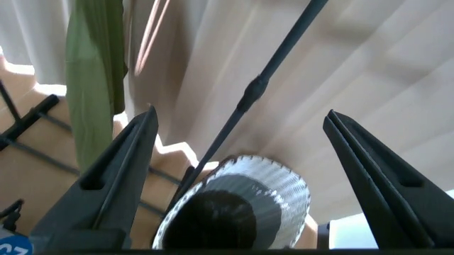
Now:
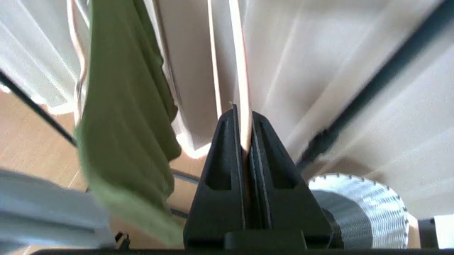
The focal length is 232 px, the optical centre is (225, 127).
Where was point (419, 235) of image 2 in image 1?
[317, 237]
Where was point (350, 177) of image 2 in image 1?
[271, 162]
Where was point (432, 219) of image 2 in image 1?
[328, 224]
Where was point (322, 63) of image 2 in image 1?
[267, 51]
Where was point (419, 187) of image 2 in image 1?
[323, 191]
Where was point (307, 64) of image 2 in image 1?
[255, 49]
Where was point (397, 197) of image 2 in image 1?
[305, 186]
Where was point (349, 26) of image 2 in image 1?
[291, 20]
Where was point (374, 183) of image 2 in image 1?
[289, 171]
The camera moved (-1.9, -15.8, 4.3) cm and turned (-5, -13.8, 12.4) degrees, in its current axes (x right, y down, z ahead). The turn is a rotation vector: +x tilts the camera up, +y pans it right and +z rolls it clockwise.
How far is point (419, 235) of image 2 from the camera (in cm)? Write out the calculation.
In image 1: (317, 237)
Lens distortion: small
Without the rotation = (317, 237) rotated by (5, 13.8, -12.4) degrees = (408, 197)
Shift in y = 197 − 235 = -38 px
Pixels from centre = 197 − 127 = 70 px
Depth = (focal length × move down − pixels from centre × move ahead) ÷ shift = (232 × (-15.8) − 70 × 4.3) ÷ (-38) = (-3665.6 − 301) ÷ (-38) = -3966.6 ÷ (-38) = 104.4 cm
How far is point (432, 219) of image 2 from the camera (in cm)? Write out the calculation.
In image 1: (328, 224)
Lens distortion: small
Without the rotation = (328, 224) rotated by (5, 13.8, -12.4) degrees = (420, 181)
Shift in y = 181 − 219 = -38 px
Pixels from centre = 181 − 127 = 54 px
Depth = (focal length × move down − pixels from centre × move ahead) ÷ shift = (232 × (-15.8) − 54 × 4.3) ÷ (-38) = (-3665.6 − 232.2) ÷ (-38) = -3897.8 ÷ (-38) = 102.6 cm
